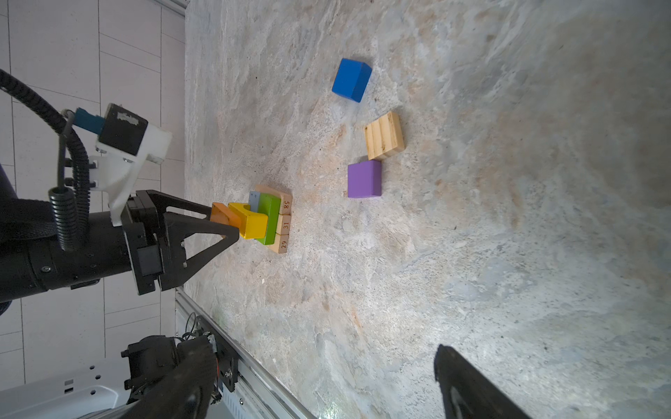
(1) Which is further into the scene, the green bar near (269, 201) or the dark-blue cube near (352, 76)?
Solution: the green bar
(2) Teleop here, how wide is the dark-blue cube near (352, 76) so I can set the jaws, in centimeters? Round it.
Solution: ~3 cm
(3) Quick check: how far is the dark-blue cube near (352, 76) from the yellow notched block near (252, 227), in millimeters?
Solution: ~192 mm
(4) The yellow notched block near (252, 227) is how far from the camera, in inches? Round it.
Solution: ~12 in
